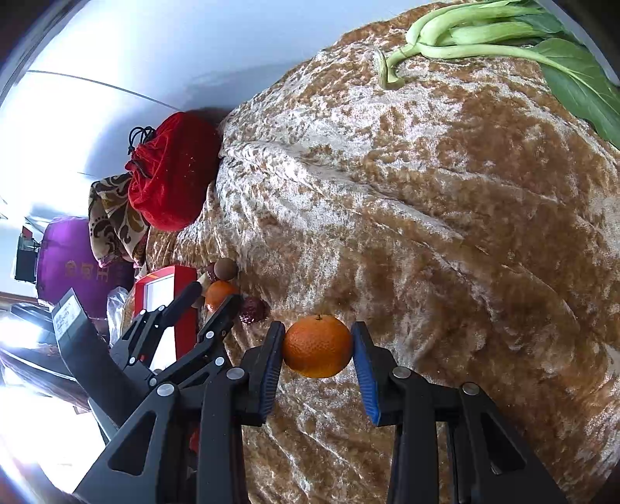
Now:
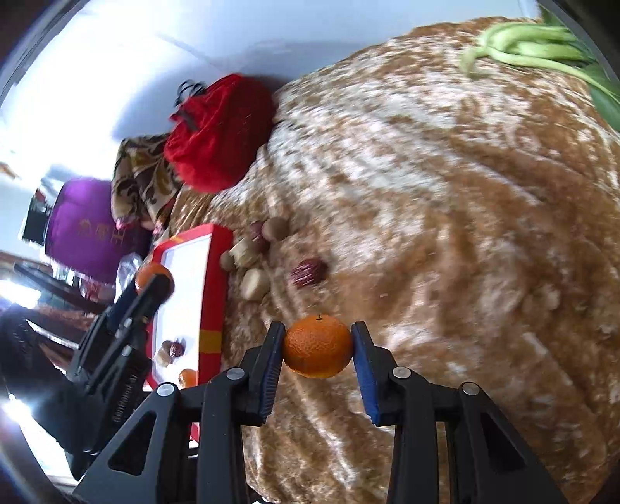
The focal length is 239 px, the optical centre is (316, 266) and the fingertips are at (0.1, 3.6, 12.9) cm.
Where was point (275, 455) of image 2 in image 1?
[251, 466]
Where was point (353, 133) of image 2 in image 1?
[276, 172]
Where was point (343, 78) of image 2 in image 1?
[274, 105]
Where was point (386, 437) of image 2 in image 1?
[329, 455]
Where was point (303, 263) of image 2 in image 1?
[249, 301]
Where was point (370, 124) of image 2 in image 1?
[287, 163]
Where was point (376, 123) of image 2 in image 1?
[291, 162]
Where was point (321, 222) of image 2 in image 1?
[258, 264]
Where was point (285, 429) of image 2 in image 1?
[254, 445]
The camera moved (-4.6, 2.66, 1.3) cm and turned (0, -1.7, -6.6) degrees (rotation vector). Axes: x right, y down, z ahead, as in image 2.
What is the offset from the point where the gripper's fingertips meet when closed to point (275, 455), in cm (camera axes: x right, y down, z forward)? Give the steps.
Match in image 1: (251, 466)
Lens distortion: too large to triangulate
Depth ≈ 15.6 cm
Right of the camera ≈ -3.5 cm
Down from the camera ≈ 16.3 cm
From the fingertips = (right, down, depth) − fingertips = (-3.5, 16.3, 15.6) − (0.1, 3.6, 12.9) = (-3.6, 12.7, 2.7) cm
Between the fingers? no
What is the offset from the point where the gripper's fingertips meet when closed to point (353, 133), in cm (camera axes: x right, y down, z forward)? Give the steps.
Match in image 1: (276, 172)
Lens distortion: too large to triangulate
Depth ≈ 16.1 cm
Right of the camera ≈ 2.9 cm
Down from the camera ≈ -10.1 cm
From the fingertips = (right, down, depth) − fingertips = (2.9, -10.1, 16.1) − (0.1, 3.6, 12.9) = (2.8, -13.7, 3.2) cm
Between the fingers? no
